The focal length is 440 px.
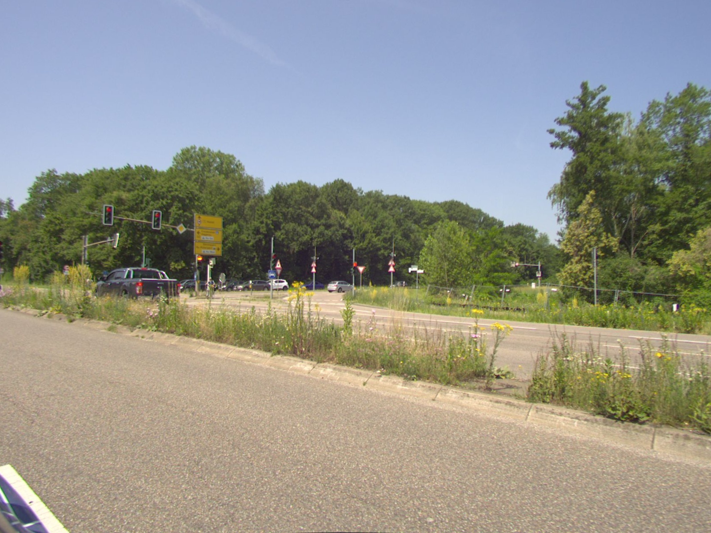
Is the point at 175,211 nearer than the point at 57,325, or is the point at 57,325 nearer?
the point at 57,325

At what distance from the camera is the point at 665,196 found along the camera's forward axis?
4834 centimetres

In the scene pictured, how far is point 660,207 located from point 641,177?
7.04 meters

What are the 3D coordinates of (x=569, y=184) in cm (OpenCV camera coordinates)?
(2247, -836, 4699)

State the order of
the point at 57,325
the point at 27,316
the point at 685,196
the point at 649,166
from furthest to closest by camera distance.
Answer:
the point at 649,166
the point at 685,196
the point at 27,316
the point at 57,325

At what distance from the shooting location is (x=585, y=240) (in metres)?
42.0

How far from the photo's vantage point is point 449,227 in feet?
135

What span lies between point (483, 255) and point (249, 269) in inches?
1746

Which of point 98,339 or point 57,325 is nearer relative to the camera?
point 98,339

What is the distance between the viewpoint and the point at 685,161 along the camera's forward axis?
4357 centimetres

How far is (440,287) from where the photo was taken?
4134 centimetres

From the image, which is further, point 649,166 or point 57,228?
point 57,228

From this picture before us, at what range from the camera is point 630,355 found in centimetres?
982

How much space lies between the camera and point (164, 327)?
32.0ft

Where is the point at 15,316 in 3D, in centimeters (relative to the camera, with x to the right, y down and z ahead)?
(-1174, 168, 1510)

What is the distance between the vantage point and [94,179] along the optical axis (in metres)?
75.3

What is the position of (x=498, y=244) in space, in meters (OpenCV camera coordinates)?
(14.46, -2.13, 45.26)

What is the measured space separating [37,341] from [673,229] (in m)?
55.8

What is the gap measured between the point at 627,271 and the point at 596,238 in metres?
6.99

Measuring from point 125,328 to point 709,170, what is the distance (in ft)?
190

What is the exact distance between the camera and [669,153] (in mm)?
49729

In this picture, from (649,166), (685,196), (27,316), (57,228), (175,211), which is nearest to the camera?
(27,316)

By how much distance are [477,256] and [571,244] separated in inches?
346
